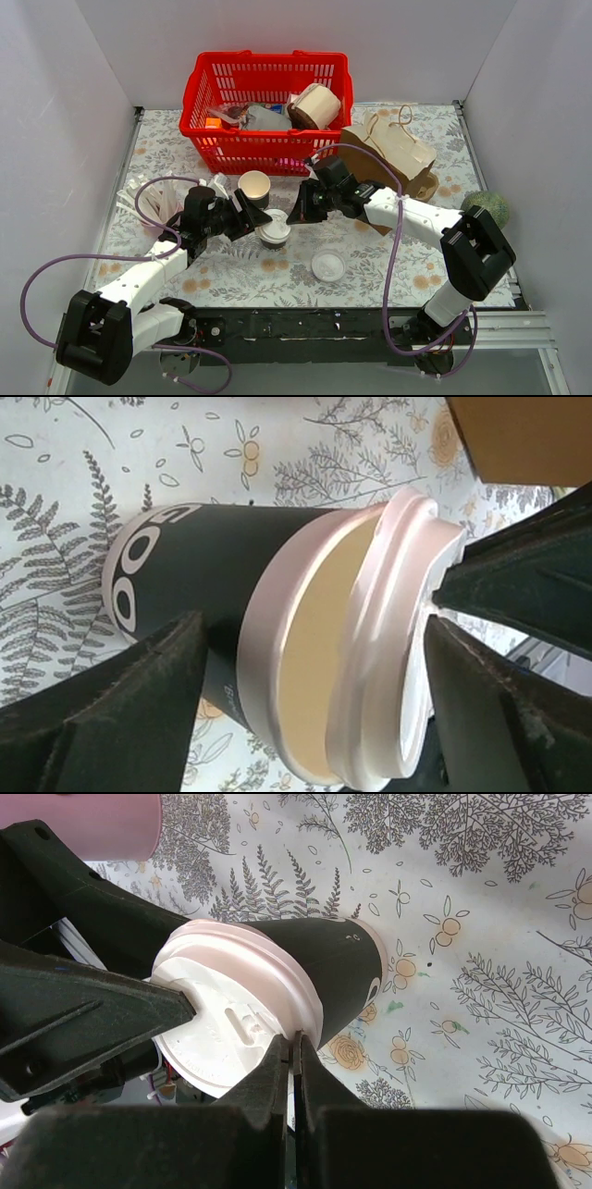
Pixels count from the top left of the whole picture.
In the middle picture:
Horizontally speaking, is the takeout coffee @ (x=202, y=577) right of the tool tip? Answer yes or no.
no
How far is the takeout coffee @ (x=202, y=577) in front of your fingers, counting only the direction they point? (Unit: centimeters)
approximately 1.9 centimeters
